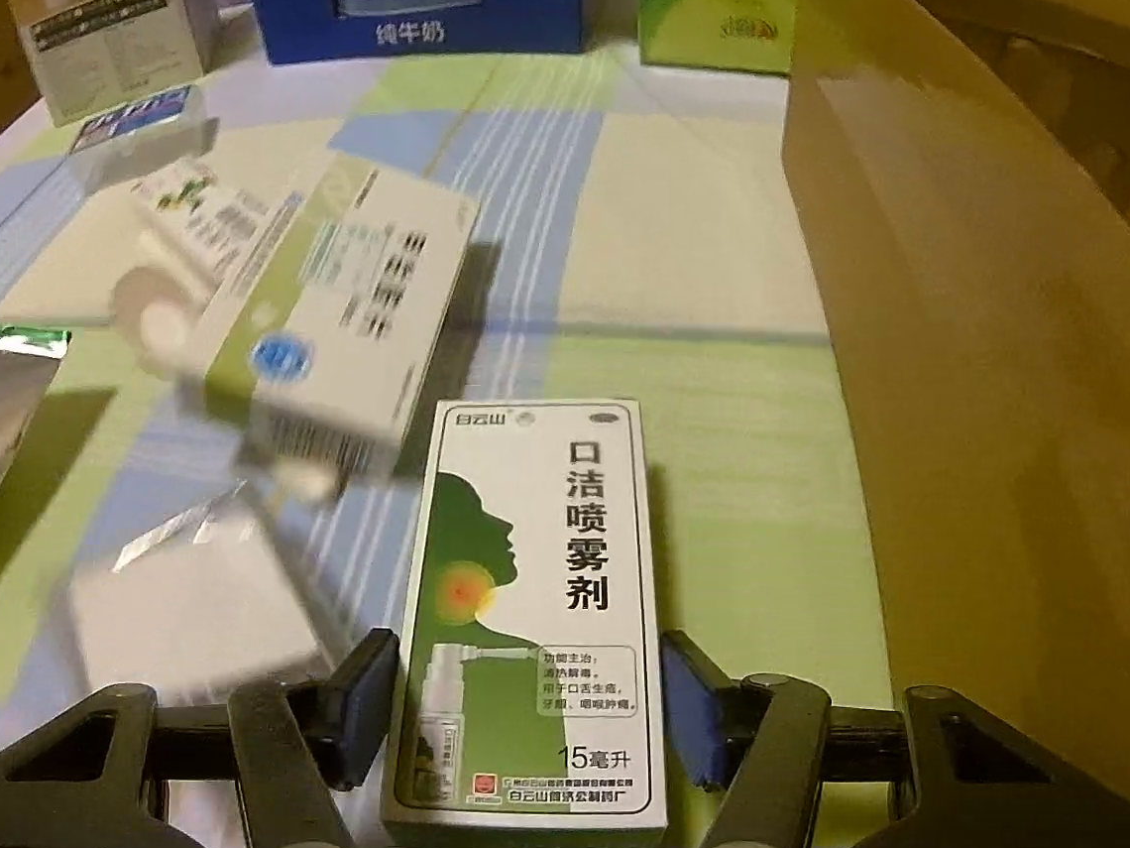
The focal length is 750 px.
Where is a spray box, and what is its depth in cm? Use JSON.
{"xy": [525, 711], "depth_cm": 11.8}
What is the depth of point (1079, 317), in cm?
8.8
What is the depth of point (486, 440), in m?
0.159
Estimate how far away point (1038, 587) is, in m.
0.101
